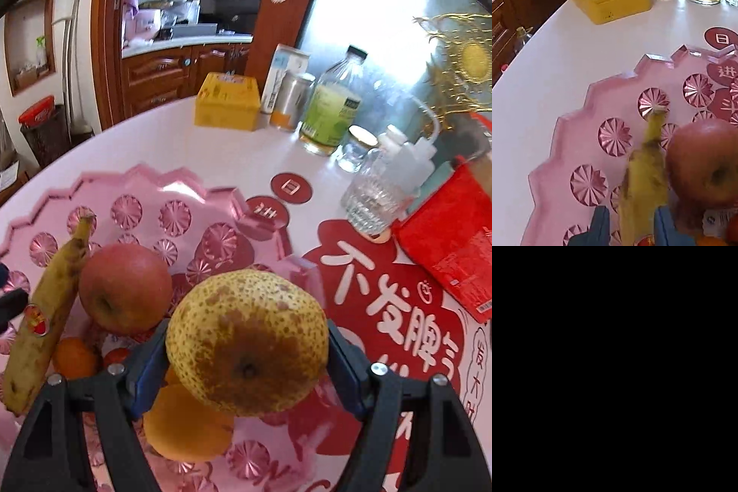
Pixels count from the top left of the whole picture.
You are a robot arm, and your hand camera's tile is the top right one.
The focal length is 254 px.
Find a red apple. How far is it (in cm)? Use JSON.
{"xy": [710, 164], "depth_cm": 15.2}
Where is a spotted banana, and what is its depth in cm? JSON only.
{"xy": [643, 184], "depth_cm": 15.4}
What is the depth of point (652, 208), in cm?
14.8
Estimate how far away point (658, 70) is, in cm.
19.8
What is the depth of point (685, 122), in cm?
21.0
